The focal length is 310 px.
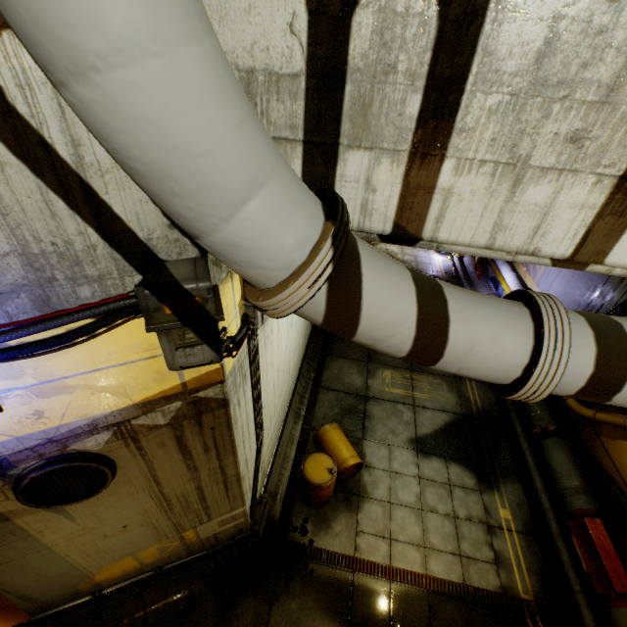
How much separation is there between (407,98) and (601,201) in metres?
1.15

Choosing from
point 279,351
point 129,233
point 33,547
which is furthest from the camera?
point 279,351

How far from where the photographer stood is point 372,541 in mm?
6859

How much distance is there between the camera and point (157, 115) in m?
0.87

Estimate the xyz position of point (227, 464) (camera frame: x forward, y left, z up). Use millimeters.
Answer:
(4375, 1196, -2112)

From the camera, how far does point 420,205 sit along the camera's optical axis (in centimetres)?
182

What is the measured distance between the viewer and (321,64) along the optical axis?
1521 millimetres

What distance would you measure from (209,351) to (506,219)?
226cm

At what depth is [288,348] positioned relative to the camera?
6969 millimetres

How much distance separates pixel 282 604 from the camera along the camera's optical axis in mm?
5953

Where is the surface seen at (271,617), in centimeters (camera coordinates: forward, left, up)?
(581, 77, -564)

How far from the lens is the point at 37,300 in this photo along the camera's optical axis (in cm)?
215

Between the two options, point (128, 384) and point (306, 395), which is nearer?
point (128, 384)

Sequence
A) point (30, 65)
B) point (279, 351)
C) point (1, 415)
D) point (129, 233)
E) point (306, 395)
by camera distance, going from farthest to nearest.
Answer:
point (306, 395) → point (279, 351) → point (1, 415) → point (129, 233) → point (30, 65)

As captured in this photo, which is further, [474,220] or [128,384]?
[128,384]

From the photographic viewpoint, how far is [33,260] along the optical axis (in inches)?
78.7

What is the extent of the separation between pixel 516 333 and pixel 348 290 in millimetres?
950

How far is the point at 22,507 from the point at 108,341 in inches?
92.0

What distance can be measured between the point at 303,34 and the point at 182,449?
13.2ft

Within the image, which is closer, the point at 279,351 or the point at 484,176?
the point at 484,176

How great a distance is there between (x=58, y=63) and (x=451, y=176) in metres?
1.67

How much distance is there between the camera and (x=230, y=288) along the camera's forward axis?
121 inches

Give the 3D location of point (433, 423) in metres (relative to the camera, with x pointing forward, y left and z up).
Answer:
(9.29, -3.56, -3.27)
